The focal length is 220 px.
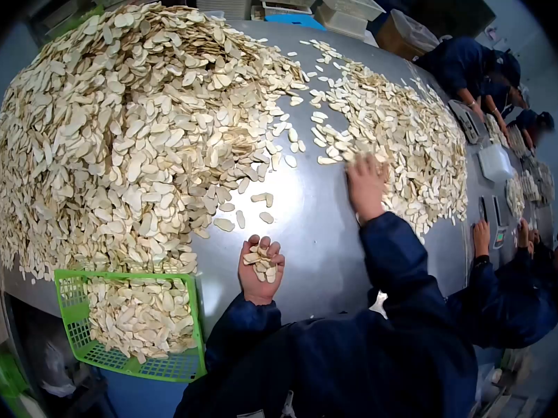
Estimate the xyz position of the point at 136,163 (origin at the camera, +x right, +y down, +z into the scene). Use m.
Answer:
(-0.237, -0.080, 0.295)

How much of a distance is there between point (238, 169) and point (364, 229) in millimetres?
315

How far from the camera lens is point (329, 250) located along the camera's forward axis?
466 millimetres

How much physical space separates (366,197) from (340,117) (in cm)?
26.0

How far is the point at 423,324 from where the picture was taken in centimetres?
22.2

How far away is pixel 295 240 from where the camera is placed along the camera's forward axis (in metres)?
0.46

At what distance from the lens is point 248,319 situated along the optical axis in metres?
0.35

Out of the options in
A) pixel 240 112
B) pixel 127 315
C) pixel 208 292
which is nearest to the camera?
pixel 127 315

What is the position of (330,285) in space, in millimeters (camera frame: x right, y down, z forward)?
(116, 171, 451)

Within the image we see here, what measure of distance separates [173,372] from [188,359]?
0.05 metres

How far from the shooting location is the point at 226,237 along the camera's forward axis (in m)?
0.43

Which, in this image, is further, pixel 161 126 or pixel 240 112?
pixel 240 112

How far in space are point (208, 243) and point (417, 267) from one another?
43.7cm

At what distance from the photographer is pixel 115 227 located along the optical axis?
317mm

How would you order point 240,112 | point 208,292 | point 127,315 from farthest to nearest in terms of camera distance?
point 240,112
point 208,292
point 127,315

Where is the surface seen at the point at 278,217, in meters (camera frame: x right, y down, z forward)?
(-0.001, 0.019, 0.463)

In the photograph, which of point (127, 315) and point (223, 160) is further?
point (223, 160)

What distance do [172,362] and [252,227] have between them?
35.3cm

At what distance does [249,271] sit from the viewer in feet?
1.25

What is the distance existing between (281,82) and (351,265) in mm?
520

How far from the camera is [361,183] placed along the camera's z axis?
1.518 ft

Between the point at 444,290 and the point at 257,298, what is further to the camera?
the point at 444,290

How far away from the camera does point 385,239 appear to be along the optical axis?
1.281 ft
